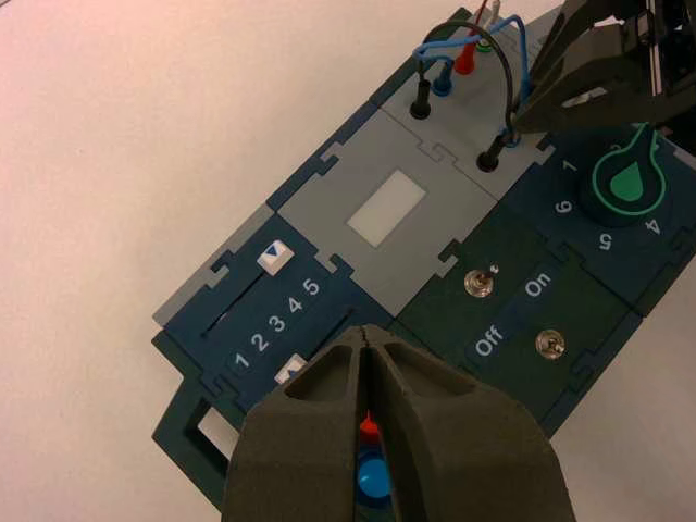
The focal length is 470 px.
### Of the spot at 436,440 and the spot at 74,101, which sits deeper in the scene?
The spot at 74,101

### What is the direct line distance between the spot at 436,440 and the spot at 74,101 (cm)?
46.4 centimeters

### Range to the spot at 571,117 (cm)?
24.9 centimeters

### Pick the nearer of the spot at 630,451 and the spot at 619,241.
The spot at 619,241

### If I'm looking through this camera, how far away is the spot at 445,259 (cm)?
29.0 centimeters

